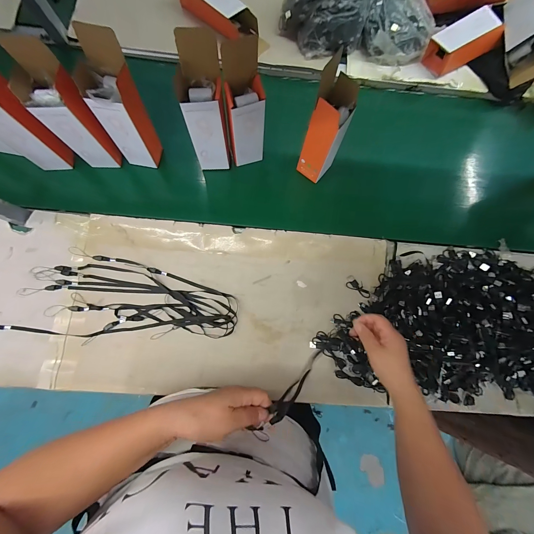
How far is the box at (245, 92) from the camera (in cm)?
50.3
